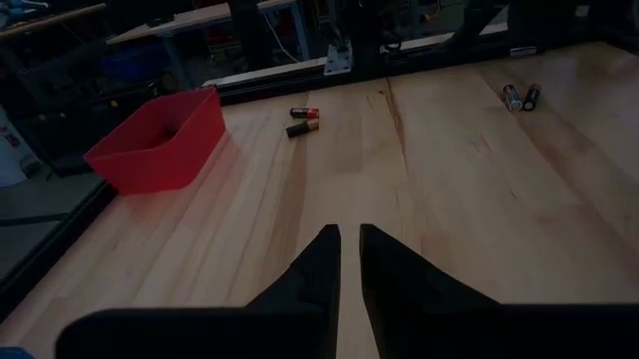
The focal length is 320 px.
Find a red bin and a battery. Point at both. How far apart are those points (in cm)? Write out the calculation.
Red bin: at (150, 156), depth ≈ 38.5 cm
Battery: at (511, 96), depth ≈ 40.9 cm
Difference across the image ≈ 45.4 cm
Depth difference = 40.9 - 38.5 = 2.4 cm
Straight-line distance = √(difference across the image² + depth difference²) = √(45.4² + 2.4²) = 45.5 cm
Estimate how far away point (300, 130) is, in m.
0.464
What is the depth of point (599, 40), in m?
0.505
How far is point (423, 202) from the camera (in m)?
0.307
